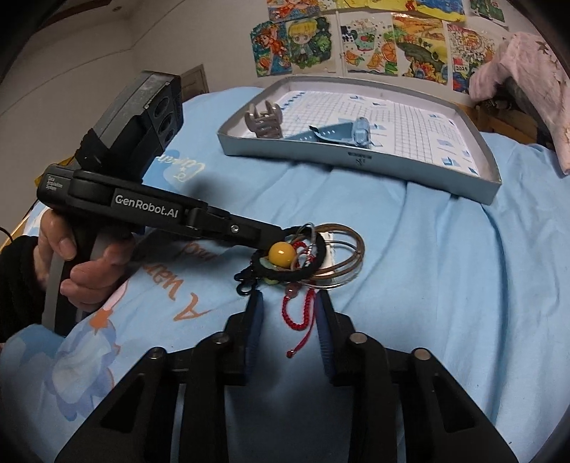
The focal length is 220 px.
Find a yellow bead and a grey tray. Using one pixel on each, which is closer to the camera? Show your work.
Yellow bead: pixel (281, 253), depth ≈ 13.2 cm
Grey tray: pixel (356, 164), depth ≈ 20.6 cm
Compare the depths: 13.2 < 20.6
Closer to the camera: yellow bead
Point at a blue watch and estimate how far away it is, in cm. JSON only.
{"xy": [342, 134], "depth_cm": 22.7}
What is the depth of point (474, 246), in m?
0.112
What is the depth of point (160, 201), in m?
0.085
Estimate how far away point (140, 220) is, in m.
0.083
